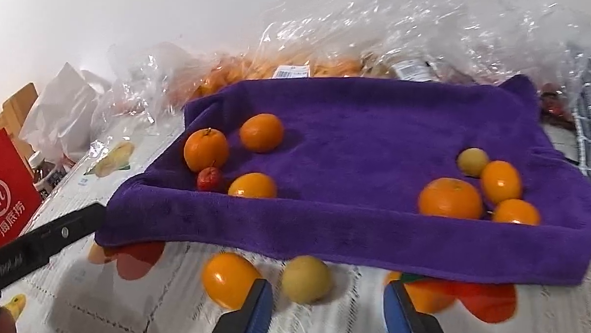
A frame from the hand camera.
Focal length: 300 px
Query: The purple towel seen at (350, 167) is the target. Does the yellow-green fruit seen at (306, 281) need to go farther from the camera or closer to it to reach it? Choose one.
[a] closer
[b] farther
Result: b
Query: What camera-frame translation would place the orange seen at (445, 196) exactly where the yellow-green fruit seen at (306, 281) is (left/right, up/down, forward/back)?
[a] 8 centimetres to the right; 5 centimetres down; 2 centimetres back
[b] 8 centimetres to the left; 5 centimetres up; 2 centimetres back
[c] 8 centimetres to the left; 5 centimetres down; 2 centimetres back
[d] 8 centimetres to the right; 5 centimetres up; 2 centimetres back
Result: c
Query: Horizontal direction for moving the purple towel seen at (350, 167) to the orange seen at (445, 196)? (left/right)
[a] right
[b] left
Result: a
Query: Would the yellow-green fruit seen at (306, 281) be narrow enough for fingers opened to 1 centimetre?
[a] No
[b] Yes
Result: a
Query: Which way does the purple towel seen at (350, 167) have to go in the picture to reach the yellow-green fruit seen at (306, 281)? Up or down?
[a] down
[b] up
Result: a
